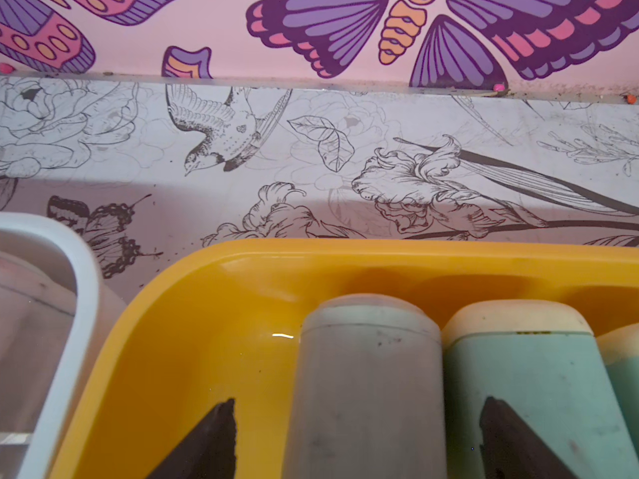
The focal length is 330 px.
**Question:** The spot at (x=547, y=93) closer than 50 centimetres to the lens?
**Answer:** Yes.

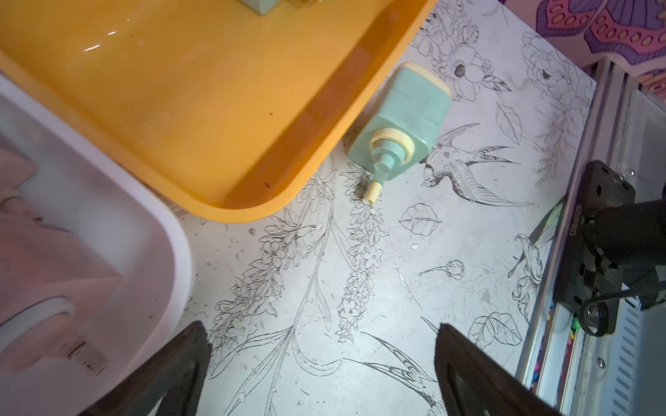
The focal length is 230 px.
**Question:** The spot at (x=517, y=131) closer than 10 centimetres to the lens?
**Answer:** No.

